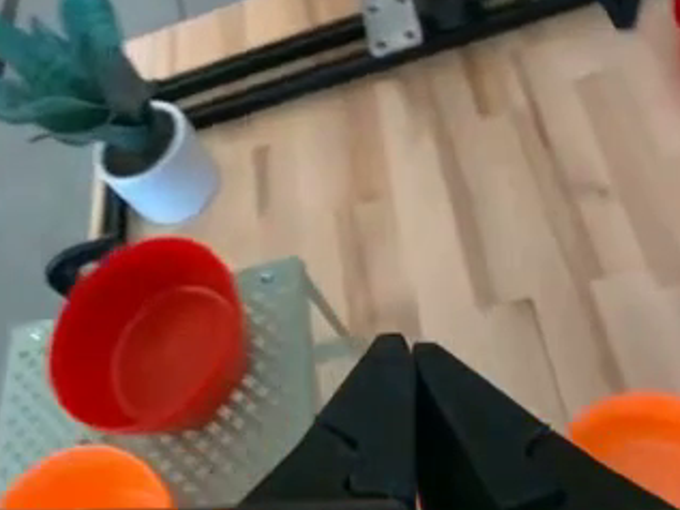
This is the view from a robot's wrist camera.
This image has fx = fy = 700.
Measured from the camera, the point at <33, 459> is 44.1 cm away.
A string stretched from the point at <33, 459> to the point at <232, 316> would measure 16.1 cm.
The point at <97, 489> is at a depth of 39.1 cm.
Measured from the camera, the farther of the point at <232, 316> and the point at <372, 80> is the point at <372, 80>.
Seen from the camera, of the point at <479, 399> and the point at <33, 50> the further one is the point at <33, 50>.
